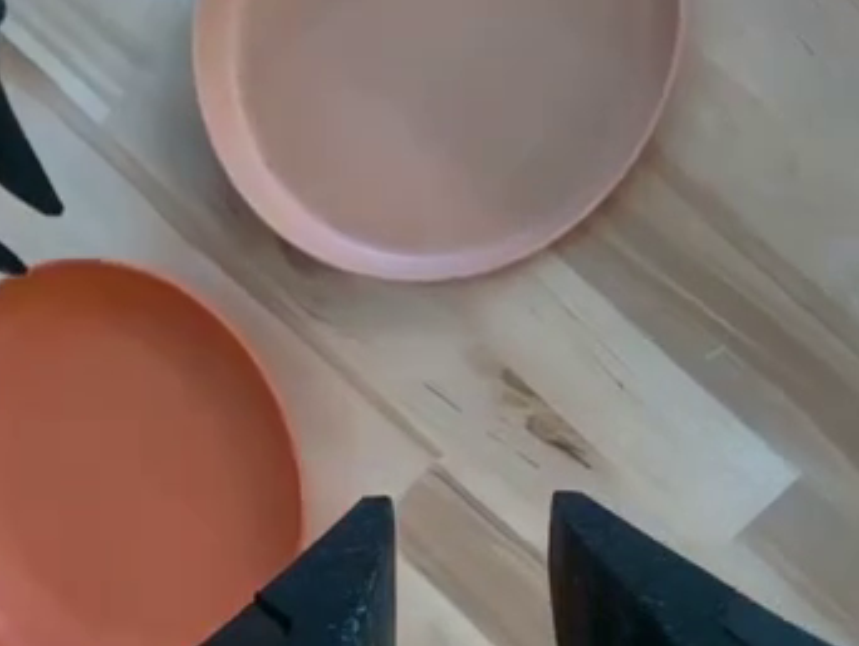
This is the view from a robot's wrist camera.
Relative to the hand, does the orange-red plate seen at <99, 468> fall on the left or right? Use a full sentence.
To reach the orange-red plate seen at <99, 468>, the hand has to go left.
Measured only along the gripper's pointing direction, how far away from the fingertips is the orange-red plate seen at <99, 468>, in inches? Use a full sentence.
For the fingertips to be even with the orange-red plate seen at <99, 468>, the arm must advance 9.4 inches.
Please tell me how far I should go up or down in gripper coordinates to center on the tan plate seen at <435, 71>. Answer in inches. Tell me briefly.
It's 2.4 inches up in the gripper's frame.
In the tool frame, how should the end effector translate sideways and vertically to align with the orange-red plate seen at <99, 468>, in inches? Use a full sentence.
It's 5.8 inches left and 4.2 inches down in the gripper's frame.
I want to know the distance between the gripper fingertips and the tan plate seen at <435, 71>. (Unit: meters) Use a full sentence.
The Euclidean distance from the gripper fingertips to the tan plate seen at <435, 71> is 0.255 meters.
